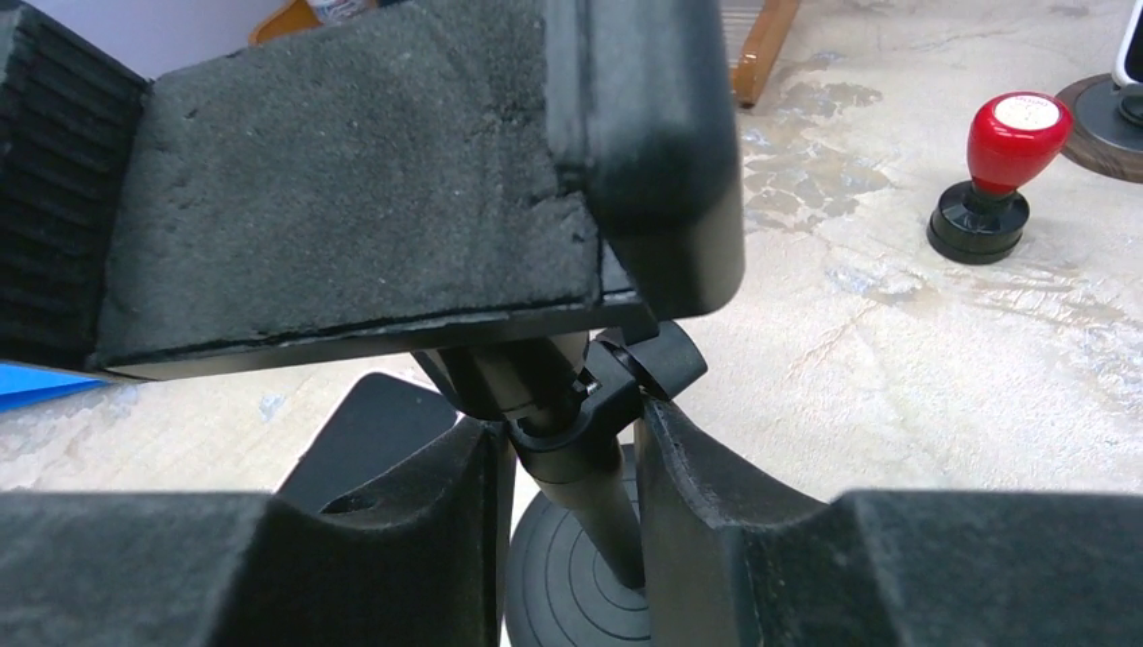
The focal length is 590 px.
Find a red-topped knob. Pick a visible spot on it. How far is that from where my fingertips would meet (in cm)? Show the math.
Where the fingertips would meet: pixel (576, 393), depth: about 15.0 cm
Red-topped knob: pixel (1022, 124), depth: about 24.1 cm
Forward = object depth - fingertip depth = 24.1 - 15.0 = 9.1 cm
Right of the fingertips: about 18.5 cm
Down from the fingertips: about -10.2 cm
Straight-line distance = sqrt(forward^2 + right^2 + down^2) = sqrt(9.1^2 + 18.5^2 + (-10.2)^2) = 23.0 cm
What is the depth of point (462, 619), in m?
0.078
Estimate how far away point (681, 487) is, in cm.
8.3
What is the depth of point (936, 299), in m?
0.287
